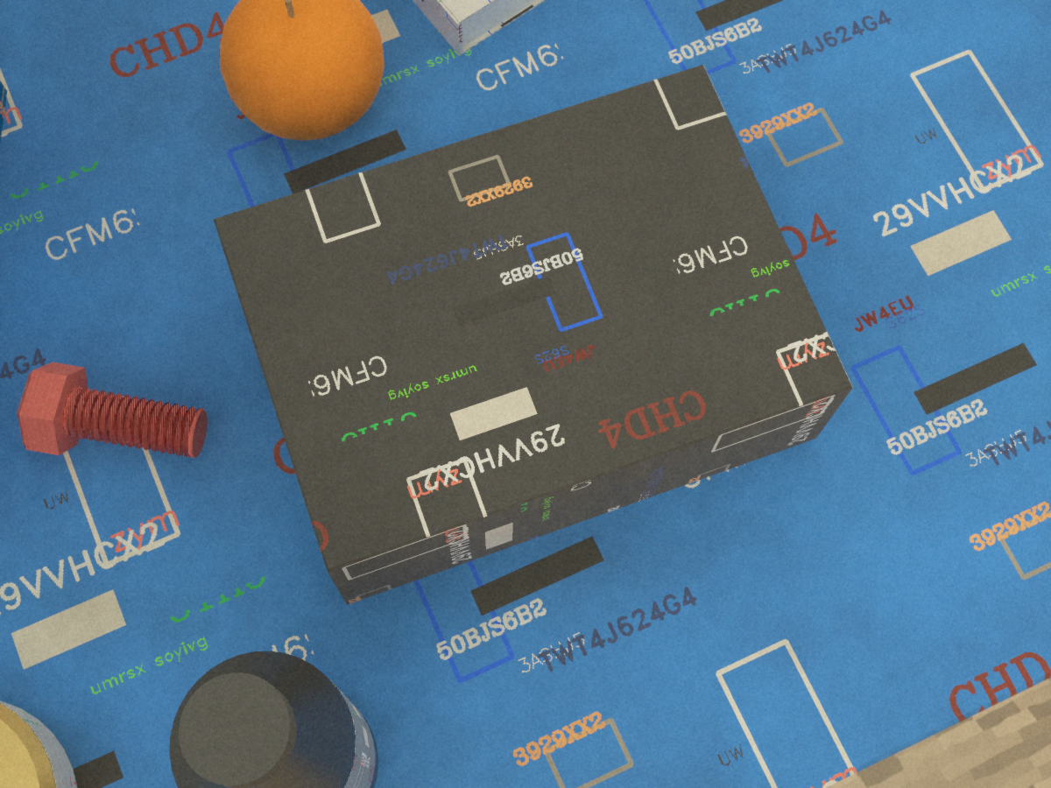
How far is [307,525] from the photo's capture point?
1.772ft

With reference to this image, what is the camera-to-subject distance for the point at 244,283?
0.503 metres

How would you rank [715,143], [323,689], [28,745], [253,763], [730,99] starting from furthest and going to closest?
[730,99] → [715,143] → [28,745] → [323,689] → [253,763]

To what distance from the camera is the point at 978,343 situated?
1.864 ft

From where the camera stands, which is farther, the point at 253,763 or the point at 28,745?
the point at 28,745

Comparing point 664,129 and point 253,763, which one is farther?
point 664,129

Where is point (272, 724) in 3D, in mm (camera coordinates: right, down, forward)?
(-69, 90, 380)

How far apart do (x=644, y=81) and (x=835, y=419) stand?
0.169 metres

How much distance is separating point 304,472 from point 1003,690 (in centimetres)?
27.1

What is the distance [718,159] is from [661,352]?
0.263 feet

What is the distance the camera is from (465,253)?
50.8 cm

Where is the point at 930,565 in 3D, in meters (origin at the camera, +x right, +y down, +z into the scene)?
(0.156, 0.066, 0.538)

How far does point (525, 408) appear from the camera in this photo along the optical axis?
49.0cm

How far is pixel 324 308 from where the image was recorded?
501mm

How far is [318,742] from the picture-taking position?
405 mm

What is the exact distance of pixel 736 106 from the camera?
60.2 cm

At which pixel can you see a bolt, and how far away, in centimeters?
(102, 416), 52.8 centimeters

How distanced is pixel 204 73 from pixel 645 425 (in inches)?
10.27
